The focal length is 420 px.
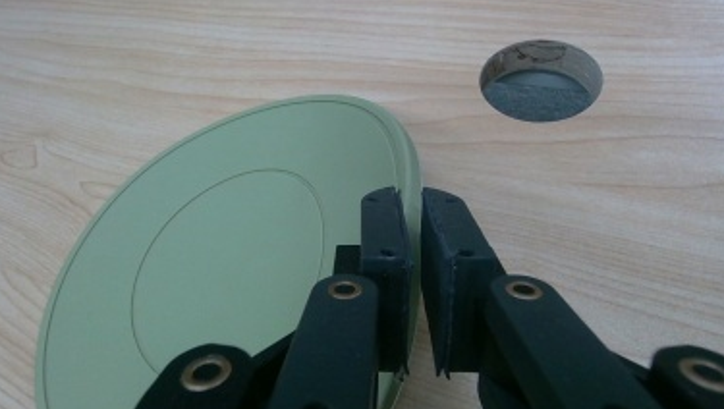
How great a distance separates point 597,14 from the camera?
0.624 ft

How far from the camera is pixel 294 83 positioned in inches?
8.32

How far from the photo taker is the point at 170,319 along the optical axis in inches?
6.15

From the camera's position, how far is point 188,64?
0.24 meters

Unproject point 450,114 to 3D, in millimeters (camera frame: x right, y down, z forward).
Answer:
(38, -39, 179)

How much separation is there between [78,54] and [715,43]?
0.35 metres

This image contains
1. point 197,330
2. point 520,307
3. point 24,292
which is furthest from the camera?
point 24,292

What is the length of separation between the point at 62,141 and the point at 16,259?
7.0 centimetres

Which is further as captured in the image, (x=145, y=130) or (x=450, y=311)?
(x=145, y=130)

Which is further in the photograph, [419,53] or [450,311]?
[419,53]

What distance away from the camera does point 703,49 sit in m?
0.17

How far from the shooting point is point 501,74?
19.9 cm

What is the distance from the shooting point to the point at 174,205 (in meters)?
0.18

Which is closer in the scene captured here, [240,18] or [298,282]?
[298,282]

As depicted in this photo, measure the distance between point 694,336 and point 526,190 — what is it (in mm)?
66

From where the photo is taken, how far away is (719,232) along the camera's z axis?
131 millimetres

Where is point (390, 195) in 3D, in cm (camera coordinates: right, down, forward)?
(0.8, -0.2, 11.3)

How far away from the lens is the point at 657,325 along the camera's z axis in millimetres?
122

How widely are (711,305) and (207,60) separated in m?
0.25

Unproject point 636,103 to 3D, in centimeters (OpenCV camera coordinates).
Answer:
(10.8, -4.0, 16.1)

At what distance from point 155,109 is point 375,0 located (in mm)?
134

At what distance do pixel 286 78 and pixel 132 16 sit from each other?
0.15 meters

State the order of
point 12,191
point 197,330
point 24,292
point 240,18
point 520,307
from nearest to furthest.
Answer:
point 520,307
point 197,330
point 24,292
point 12,191
point 240,18
